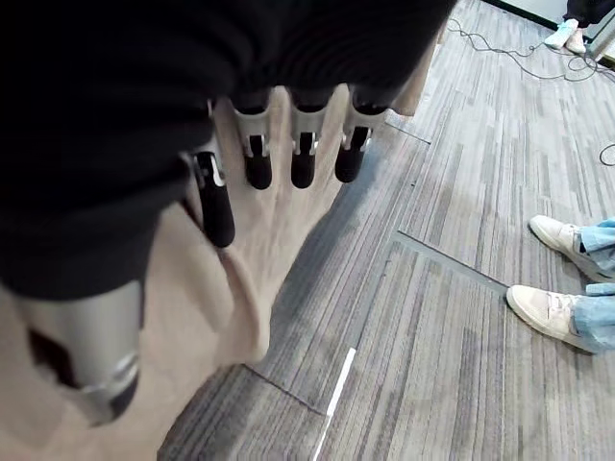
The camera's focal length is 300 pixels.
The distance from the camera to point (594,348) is 66.5cm.
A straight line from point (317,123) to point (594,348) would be 88.4cm long.
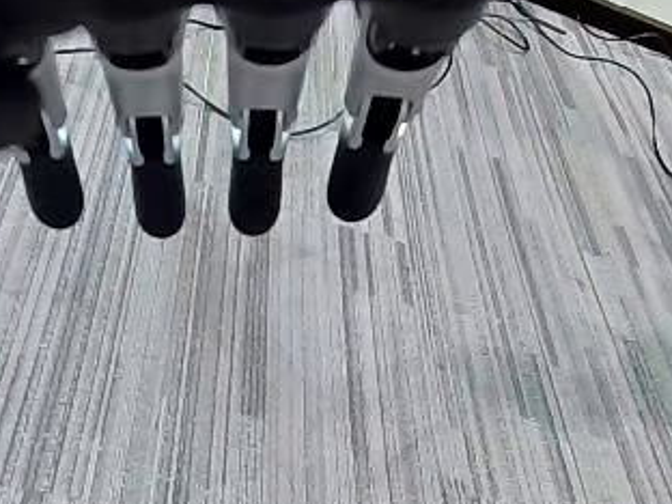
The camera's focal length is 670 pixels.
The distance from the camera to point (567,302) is 99.0cm.
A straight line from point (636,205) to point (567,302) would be 34.2cm long.
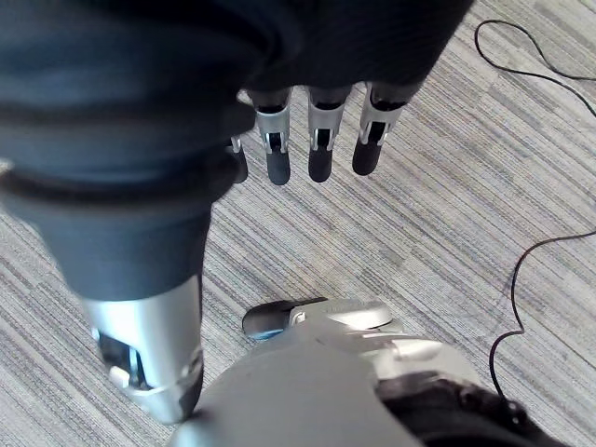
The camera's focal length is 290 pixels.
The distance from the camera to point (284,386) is 12.1cm.
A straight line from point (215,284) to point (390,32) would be 55.2cm long.
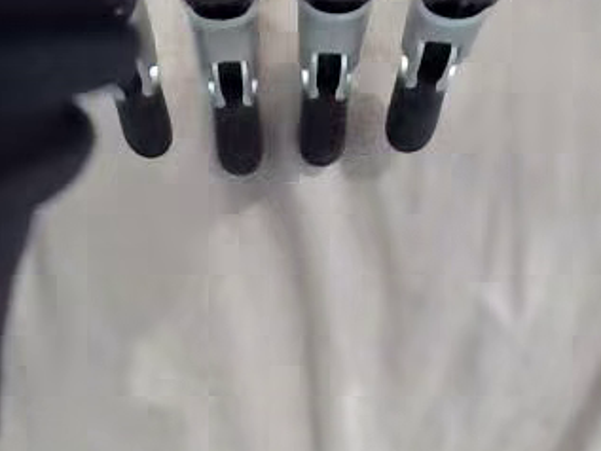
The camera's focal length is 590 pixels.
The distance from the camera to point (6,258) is 6.4cm.
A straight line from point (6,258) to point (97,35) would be 2.5cm long.
